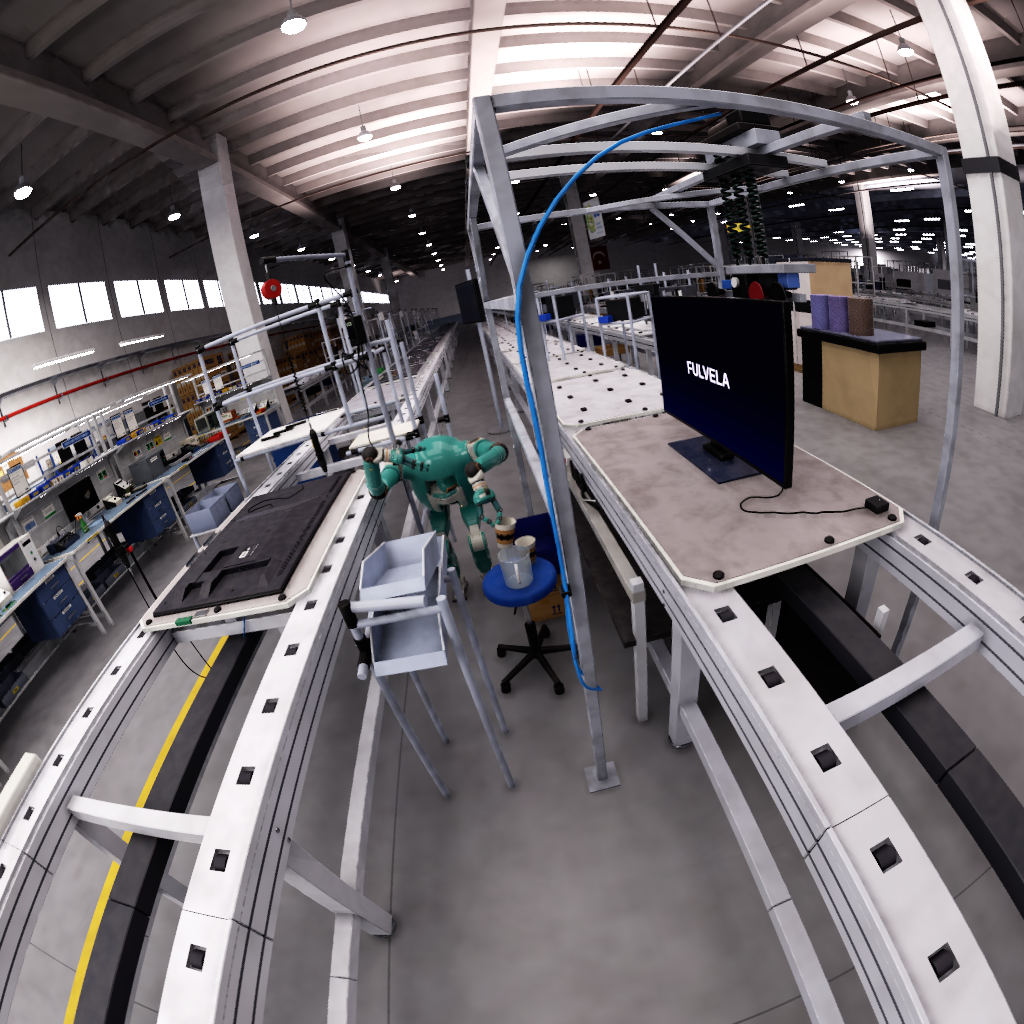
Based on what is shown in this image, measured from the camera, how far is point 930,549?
1.035 metres

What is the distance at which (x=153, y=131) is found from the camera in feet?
13.621

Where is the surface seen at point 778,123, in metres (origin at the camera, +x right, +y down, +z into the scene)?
(8.593, -12.526, 9.685)

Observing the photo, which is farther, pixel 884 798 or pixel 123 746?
pixel 123 746

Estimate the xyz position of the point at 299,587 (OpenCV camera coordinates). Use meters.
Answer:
(-0.776, 0.276, 1.580)

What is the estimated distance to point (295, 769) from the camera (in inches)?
38.12

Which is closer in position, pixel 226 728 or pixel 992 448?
pixel 226 728

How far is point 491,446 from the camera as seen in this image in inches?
84.91

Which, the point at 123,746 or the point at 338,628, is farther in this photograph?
the point at 123,746

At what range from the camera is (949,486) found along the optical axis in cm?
268.3

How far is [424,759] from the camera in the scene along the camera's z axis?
1516mm

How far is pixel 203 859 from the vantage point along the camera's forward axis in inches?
25.41

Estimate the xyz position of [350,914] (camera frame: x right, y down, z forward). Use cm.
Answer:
(-47.9, 119.4, 97.3)

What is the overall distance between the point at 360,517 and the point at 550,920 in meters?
1.839

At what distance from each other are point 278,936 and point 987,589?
2.586 metres

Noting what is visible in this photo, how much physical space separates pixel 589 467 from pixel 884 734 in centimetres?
178.7

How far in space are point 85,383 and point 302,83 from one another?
7.571 m

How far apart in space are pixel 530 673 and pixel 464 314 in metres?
4.775

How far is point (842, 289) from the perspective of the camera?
5426 mm

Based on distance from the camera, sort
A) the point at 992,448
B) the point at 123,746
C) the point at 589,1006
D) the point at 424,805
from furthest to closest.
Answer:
the point at 992,448 > the point at 123,746 > the point at 424,805 > the point at 589,1006

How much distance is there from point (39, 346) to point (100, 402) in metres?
2.115

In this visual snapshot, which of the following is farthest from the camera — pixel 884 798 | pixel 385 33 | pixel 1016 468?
pixel 385 33

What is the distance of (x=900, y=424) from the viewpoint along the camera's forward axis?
12.723 feet
